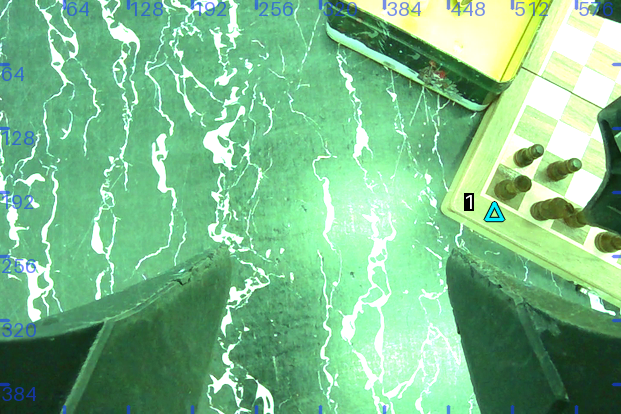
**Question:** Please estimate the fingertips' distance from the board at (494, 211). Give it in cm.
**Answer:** I'd put it at 20.3 centimetres.

